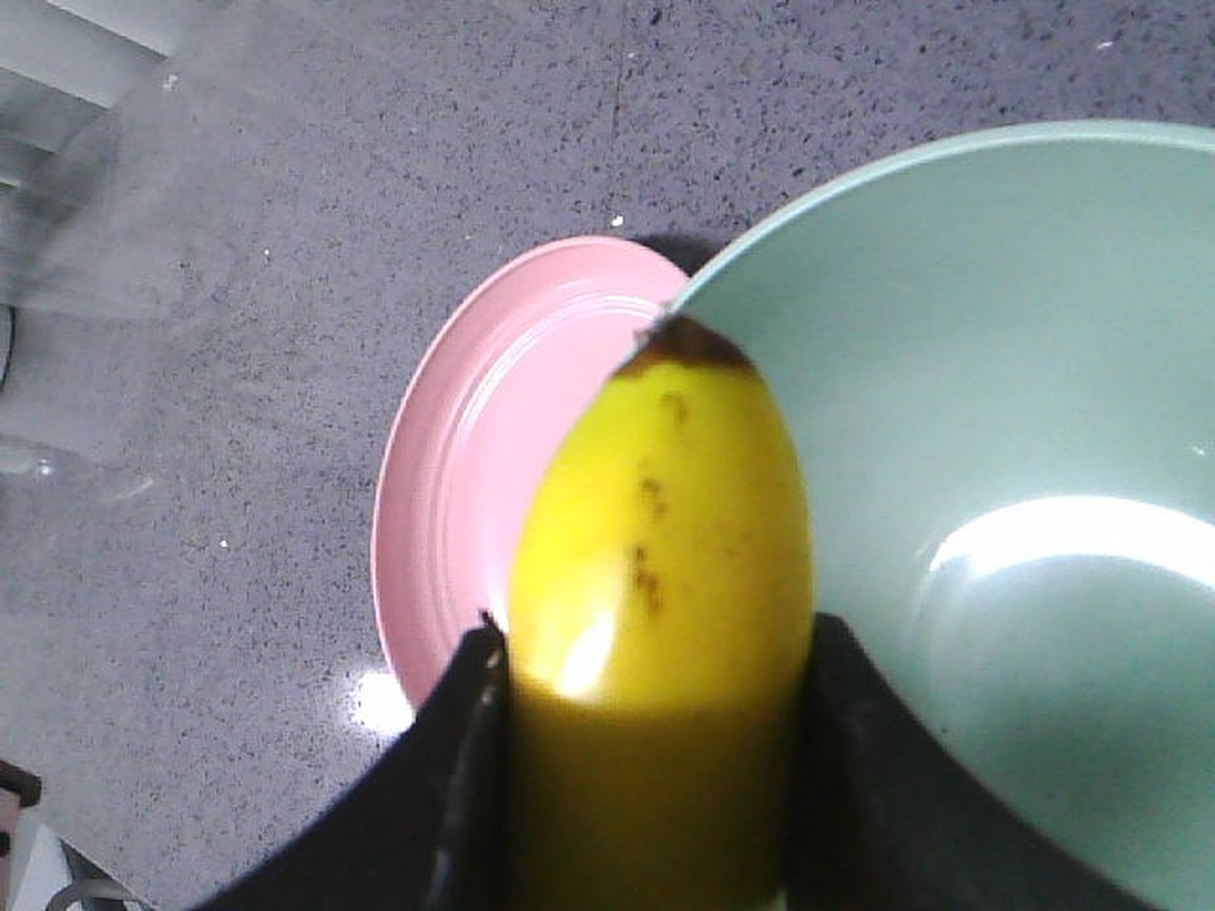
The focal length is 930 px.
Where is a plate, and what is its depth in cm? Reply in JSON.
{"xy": [475, 473], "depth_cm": 40.5}
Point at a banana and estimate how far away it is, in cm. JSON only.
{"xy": [667, 551], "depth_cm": 8.8}
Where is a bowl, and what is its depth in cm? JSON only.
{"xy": [1024, 473], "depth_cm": 22.6}
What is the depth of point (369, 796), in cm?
7.5
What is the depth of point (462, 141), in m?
0.48
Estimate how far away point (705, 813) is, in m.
0.07
